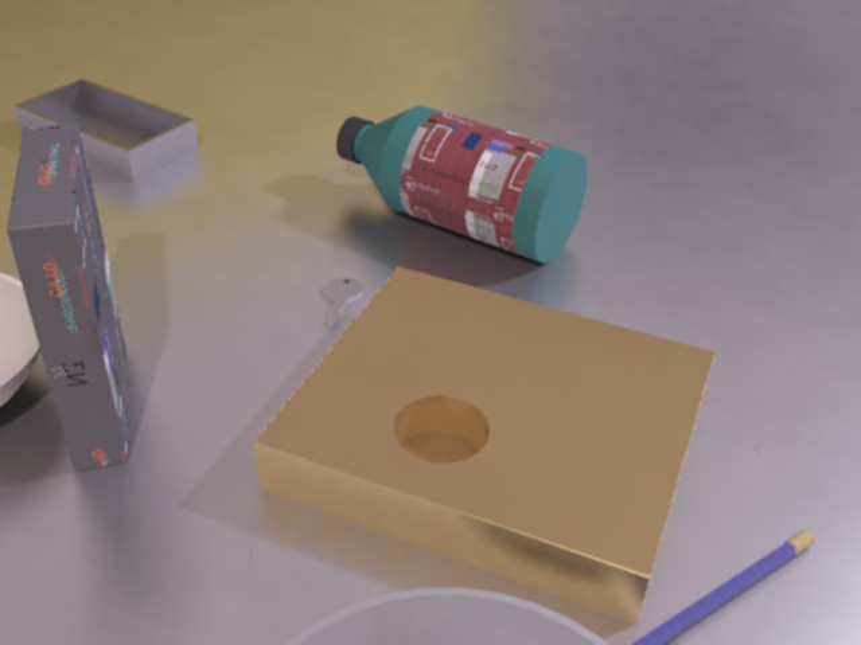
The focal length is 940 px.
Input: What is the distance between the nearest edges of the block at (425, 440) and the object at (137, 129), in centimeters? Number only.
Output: 23
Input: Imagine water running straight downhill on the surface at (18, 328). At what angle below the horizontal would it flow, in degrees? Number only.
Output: 52
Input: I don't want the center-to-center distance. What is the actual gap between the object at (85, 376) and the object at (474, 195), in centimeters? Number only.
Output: 19
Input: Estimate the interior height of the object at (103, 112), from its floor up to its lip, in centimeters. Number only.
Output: 2
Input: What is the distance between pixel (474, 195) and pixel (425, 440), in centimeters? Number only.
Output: 18
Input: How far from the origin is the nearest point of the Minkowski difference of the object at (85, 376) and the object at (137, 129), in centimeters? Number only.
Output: 18
